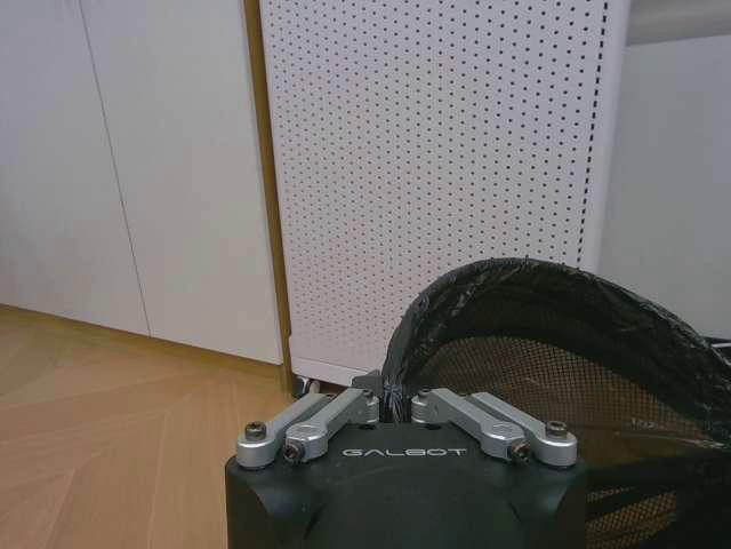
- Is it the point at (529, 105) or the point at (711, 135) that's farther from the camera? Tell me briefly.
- The point at (711, 135) is the farther one.
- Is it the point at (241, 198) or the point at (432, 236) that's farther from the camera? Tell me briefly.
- The point at (241, 198) is the farther one.
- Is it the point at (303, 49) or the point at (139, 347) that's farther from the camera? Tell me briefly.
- The point at (139, 347) is the farther one.
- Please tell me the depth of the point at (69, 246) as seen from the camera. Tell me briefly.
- 112.6 cm, roughly.
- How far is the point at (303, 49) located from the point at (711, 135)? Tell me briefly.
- About 82.5 cm.
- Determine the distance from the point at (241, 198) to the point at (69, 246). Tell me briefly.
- Just about 58.1 cm.
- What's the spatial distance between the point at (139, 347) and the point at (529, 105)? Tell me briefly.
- Roughly 109.5 cm.
